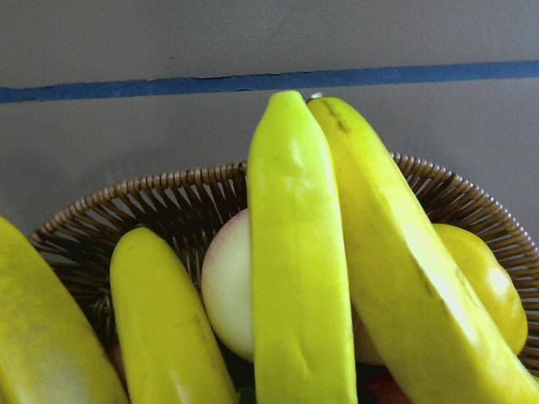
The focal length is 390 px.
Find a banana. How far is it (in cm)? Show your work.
Location: (301, 310)
Edges: (252, 251), (343, 245)
Size in the image = sqrt((343 - 252)^2 + (251 - 245)^2) = 91 px
Real size ≈ 2.6 cm
Depth = focal length * real size / size in the image = 390 * 2.6 / 91 = 11.1 cm
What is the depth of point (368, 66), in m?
0.237
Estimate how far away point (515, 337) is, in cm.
16.6
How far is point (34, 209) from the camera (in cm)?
24.2
